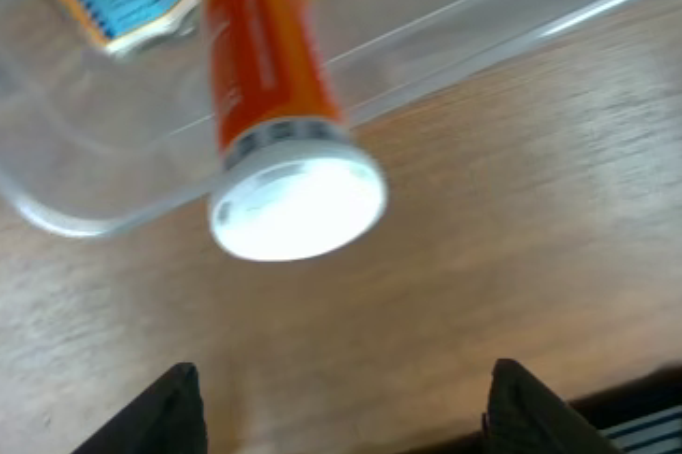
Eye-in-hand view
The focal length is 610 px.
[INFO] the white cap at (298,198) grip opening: 34 mm
